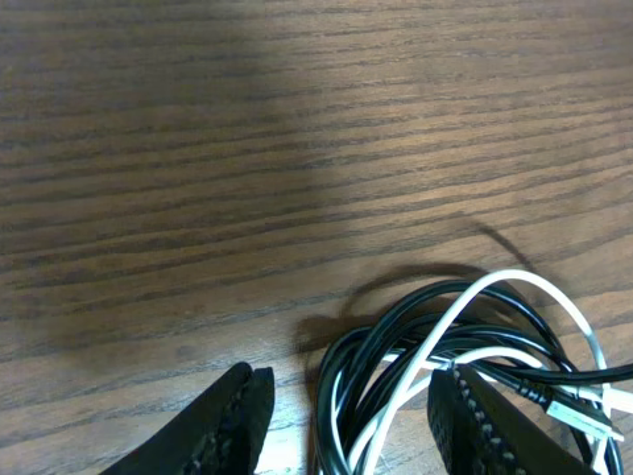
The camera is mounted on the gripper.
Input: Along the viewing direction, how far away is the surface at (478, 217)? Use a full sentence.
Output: From the lens, the surface at (478, 217) is about 6.4 in away.
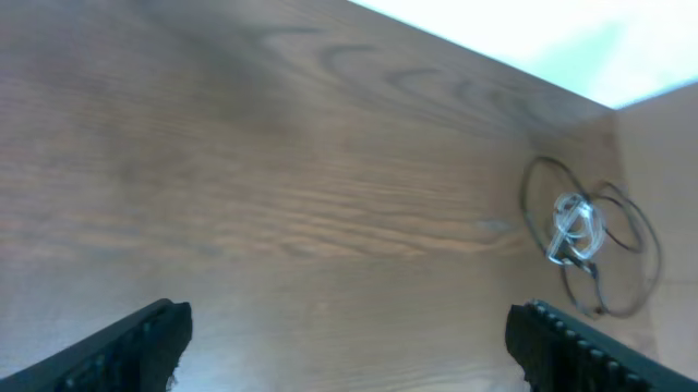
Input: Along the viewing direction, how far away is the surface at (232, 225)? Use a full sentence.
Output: From the lens, the surface at (232, 225) is about 13.9 in away.
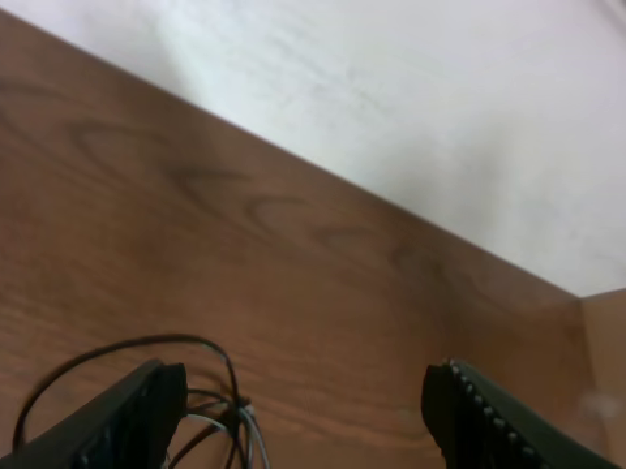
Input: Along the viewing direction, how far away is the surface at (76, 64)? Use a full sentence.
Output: From the lens, the surface at (76, 64) is about 17.8 in away.
